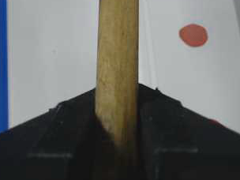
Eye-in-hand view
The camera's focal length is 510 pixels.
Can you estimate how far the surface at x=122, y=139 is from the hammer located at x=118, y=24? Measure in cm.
2.8 centimetres

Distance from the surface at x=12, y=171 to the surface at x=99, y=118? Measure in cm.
Close to 4.3 centimetres.

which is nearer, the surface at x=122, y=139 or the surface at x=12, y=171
The surface at x=12, y=171 is in front.

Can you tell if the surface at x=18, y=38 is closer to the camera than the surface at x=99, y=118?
no

